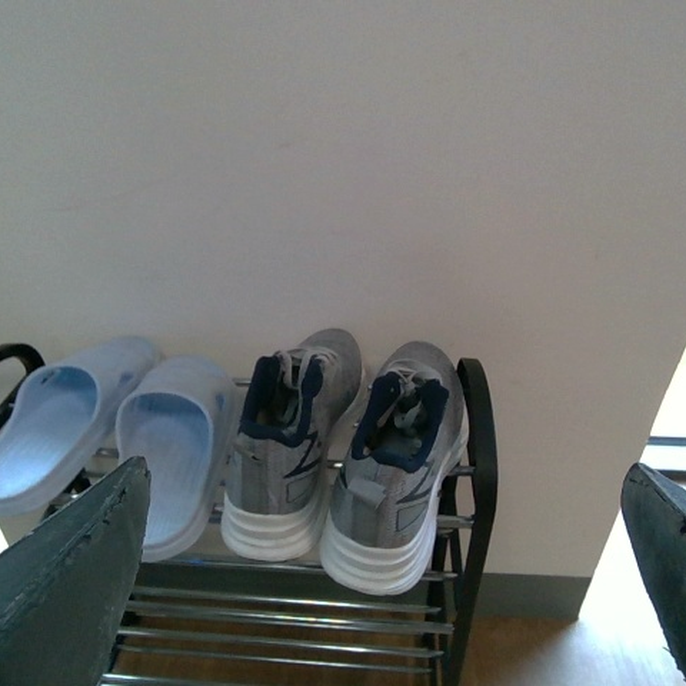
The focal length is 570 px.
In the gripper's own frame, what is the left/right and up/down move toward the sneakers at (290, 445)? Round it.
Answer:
left by 0.05 metres, down by 0.20 metres
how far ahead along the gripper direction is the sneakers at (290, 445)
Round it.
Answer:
0.25 metres
